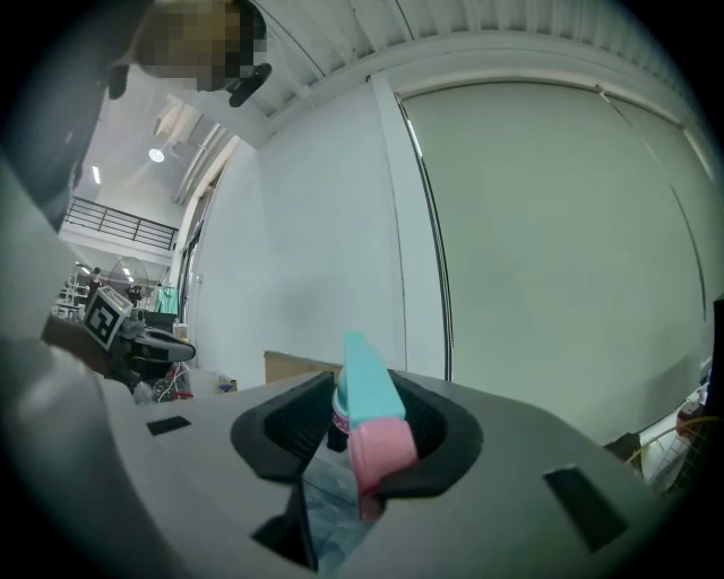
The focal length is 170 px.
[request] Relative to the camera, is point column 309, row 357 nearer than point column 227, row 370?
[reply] yep
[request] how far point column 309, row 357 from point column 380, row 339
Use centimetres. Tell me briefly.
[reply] approx 28.0 centimetres
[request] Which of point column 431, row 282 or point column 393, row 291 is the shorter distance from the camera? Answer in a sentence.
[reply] That would be point column 431, row 282.
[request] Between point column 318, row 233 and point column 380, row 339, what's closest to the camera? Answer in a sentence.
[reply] Point column 380, row 339 is closer to the camera.
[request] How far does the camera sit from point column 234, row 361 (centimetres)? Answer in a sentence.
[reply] Point column 234, row 361 sits about 83.0 centimetres away.
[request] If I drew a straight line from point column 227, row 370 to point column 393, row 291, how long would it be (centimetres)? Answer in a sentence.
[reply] The distance is about 114.4 centimetres.
